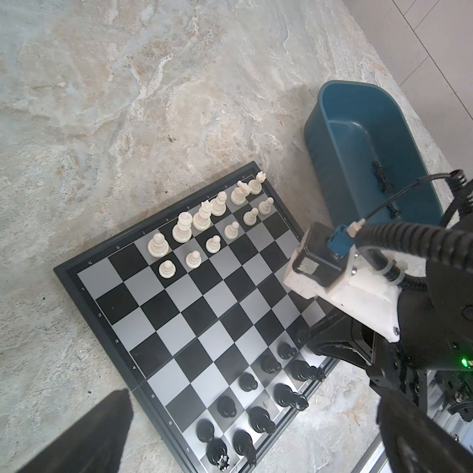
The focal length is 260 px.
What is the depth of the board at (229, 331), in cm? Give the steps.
Real span ≈ 24.8 cm
Edge pixels: (154, 214), (288, 424)
Apparent span = sqrt((288 - 154)^2 + (424 - 214)^2) = 249 px
Depth = focal length * real span / apparent span = 260 * 24.8 / 249 = 25.9 cm
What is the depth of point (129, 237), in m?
0.27
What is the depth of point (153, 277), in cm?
26.6
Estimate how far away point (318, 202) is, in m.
0.40
